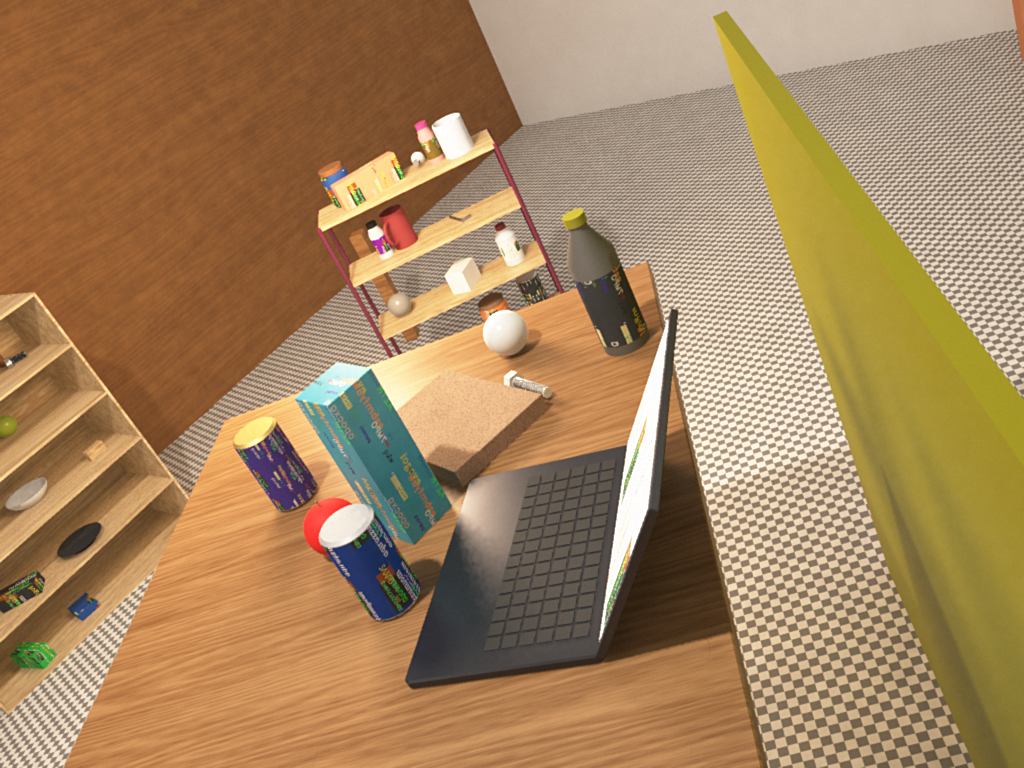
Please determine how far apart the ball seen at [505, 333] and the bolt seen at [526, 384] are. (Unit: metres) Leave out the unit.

0.12

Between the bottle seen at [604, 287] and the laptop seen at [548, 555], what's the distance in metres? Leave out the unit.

0.40

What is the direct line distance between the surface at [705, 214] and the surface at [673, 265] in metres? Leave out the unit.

0.32

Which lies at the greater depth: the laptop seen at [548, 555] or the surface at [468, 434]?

surface at [468, 434]

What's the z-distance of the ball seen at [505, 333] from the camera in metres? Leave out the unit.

1.46

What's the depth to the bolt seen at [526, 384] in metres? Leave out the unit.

1.38

